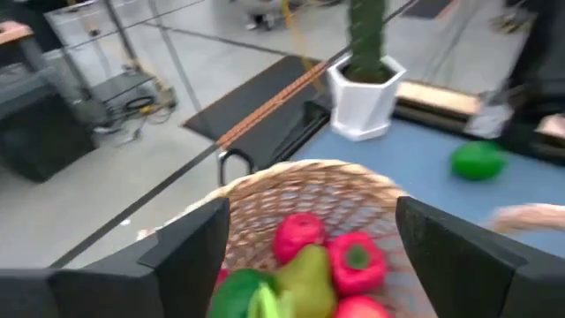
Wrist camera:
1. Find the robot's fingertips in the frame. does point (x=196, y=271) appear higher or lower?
lower
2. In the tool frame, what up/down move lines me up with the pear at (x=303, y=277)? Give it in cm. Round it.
down 18
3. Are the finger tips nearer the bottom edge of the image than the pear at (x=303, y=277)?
no
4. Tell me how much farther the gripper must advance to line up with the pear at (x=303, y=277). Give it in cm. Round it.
16
